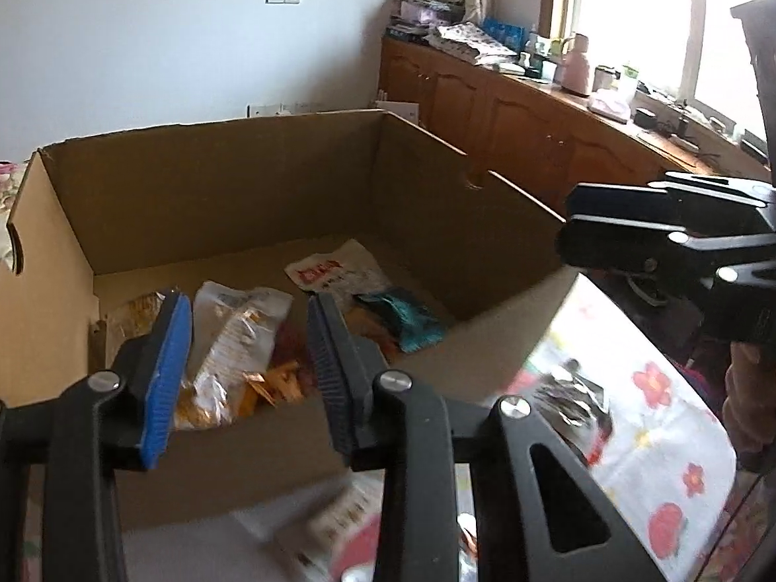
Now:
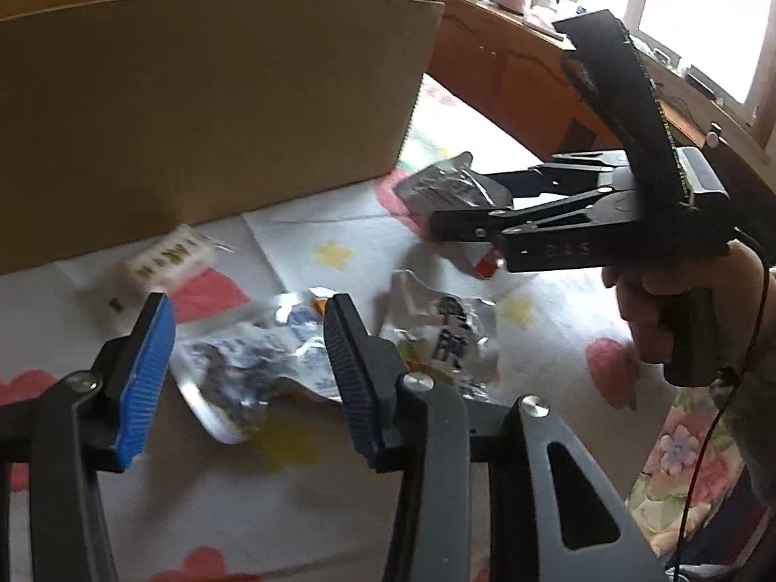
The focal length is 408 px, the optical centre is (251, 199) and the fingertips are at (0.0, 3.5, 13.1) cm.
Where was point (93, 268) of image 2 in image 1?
[270, 518]
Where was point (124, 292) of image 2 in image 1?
[309, 546]
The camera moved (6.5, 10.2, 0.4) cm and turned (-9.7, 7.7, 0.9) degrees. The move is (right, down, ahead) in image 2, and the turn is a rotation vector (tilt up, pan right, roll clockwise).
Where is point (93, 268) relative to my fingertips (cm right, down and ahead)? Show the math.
In image 1: (270, 518)
Lens distortion: too large to triangulate
Estimated depth ≈ 18.5 cm
Right of the camera ≈ -7.6 cm
Down from the camera ≈ 3.3 cm
From the fingertips = (right, down, depth) - fingertips = (-7.6, 3.3, 18.5) - (0.0, 3.5, 13.1) = (-7.6, -0.2, 5.4) cm
Between the fingers? no
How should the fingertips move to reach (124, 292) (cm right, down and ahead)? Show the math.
In image 1: (309, 546)
Lens distortion: too large to triangulate
Estimated depth ≈ 16.7 cm
Right of the camera ≈ -5.5 cm
Down from the camera ≈ 4.0 cm
From the fingertips = (right, down, depth) - fingertips = (-5.5, 4.0, 16.7) - (0.0, 3.5, 13.1) = (-5.5, 0.5, 3.6) cm
Between the fingers? no
